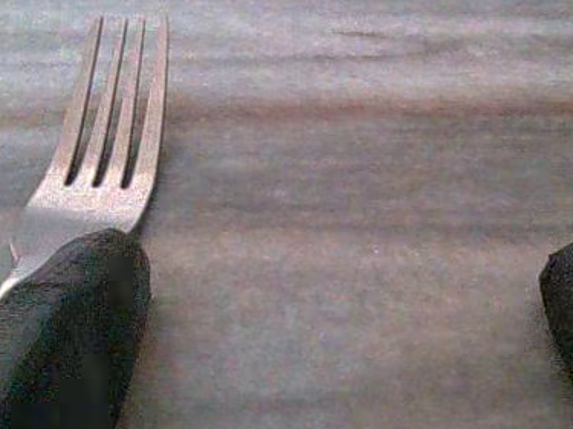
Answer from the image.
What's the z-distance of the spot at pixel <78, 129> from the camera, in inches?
4.9

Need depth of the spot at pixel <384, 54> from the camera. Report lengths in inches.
5.5

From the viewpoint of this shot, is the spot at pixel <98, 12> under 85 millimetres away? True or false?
false

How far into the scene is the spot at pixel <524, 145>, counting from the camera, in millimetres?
119

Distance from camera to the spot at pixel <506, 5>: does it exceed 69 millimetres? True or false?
true

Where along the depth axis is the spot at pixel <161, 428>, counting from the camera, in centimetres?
8.5

